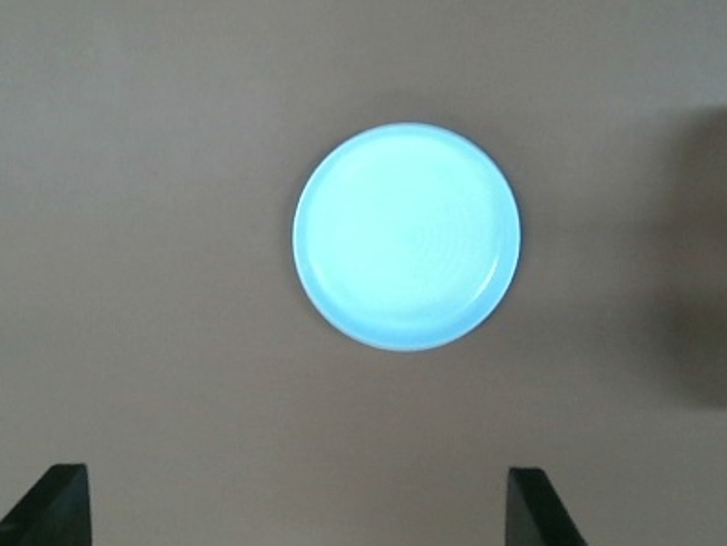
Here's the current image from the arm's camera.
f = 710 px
Prompt: Give me the range from the camera to pixel (x=632, y=519).
1) 45.0 inches
2) 13.9 inches
3) 7.7 inches
4) 25.0 inches
Response: 4

Prompt: How far away from the viewer does pixel (x=344, y=10) sit?
1) 11.4 inches
2) 22.5 inches
Response: 2

Prompt: How far back from the lens is pixel (x=716, y=267)?
1) 23.7 inches
2) 11.4 inches
3) 49.0 inches
4) 5.5 inches
Response: 1

Prompt: Range to pixel (x=123, y=461)?
1) 44.3 inches
2) 25.0 inches
Response: 2

Prompt: How far does pixel (x=216, y=331) sit from pixel (x=716, y=267)?
1) 7.3 inches
2) 16.9 inches
3) 11.1 inches
4) 25.6 inches
Response: 2

Prompt: need distance pixel (x=344, y=10) to pixel (x=632, y=519)
1) 31.6 inches
2) 12.5 inches
3) 19.9 inches
Response: 3

Prompt: Less than 50 inches from the camera: is that where pixel (x=353, y=313) is?
1) Yes
2) No
Response: 1

